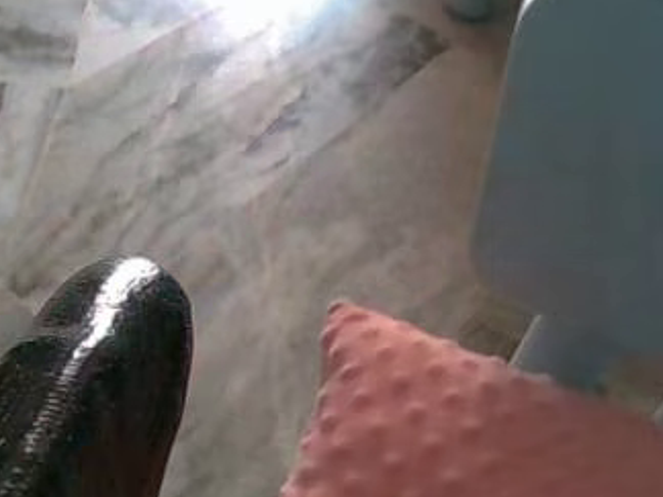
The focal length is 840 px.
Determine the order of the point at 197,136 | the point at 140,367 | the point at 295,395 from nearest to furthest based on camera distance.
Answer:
1. the point at 140,367
2. the point at 295,395
3. the point at 197,136

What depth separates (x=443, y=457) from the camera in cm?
39.3

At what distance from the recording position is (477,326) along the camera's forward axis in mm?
1018

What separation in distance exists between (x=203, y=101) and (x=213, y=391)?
1.527 ft

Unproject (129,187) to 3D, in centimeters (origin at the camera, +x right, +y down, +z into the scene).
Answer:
(-25.5, -7.9, 107.8)

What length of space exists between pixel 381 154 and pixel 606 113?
2.722 feet

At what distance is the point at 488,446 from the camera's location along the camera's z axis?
1.297ft

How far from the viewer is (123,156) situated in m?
1.109

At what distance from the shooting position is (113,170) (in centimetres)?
109.1

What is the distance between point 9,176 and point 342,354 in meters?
0.753

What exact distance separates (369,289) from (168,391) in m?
0.935

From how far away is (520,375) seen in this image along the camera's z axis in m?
0.434

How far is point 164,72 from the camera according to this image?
122.4cm

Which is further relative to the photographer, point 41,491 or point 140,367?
point 140,367

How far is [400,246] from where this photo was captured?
107.8cm

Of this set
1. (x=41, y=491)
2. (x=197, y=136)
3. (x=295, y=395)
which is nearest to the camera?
(x=41, y=491)

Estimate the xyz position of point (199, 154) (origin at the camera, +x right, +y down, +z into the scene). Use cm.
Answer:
(-17.5, -12.8, 113.1)

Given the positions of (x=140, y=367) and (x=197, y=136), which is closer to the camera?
(x=140, y=367)

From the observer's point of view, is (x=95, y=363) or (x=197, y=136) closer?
(x=95, y=363)

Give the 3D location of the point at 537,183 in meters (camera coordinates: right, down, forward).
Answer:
(0.098, -0.031, 0.388)

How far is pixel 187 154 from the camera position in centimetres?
112.8

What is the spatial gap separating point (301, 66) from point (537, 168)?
3.062 feet

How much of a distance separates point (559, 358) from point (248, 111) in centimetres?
81.9
